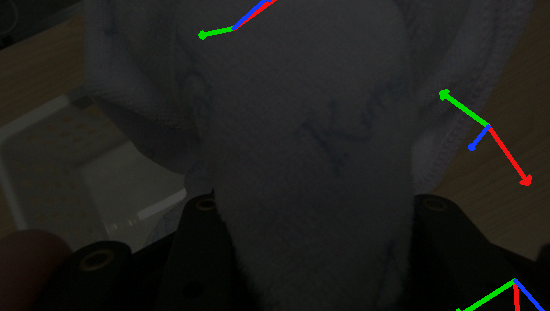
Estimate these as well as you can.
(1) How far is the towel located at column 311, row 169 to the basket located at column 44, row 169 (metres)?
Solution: 0.275 m
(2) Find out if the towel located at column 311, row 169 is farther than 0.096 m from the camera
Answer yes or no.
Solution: no
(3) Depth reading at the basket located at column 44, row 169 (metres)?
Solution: 0.242 m
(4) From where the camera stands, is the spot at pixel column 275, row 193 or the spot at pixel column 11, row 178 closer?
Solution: the spot at pixel column 275, row 193
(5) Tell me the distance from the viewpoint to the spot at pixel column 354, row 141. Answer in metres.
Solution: 0.063 m
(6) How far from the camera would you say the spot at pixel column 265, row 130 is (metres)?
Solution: 0.065 m
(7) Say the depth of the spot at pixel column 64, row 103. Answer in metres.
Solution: 0.215 m
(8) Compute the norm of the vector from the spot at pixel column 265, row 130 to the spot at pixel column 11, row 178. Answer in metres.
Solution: 0.243 m
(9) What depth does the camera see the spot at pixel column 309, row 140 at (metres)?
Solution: 0.063 m
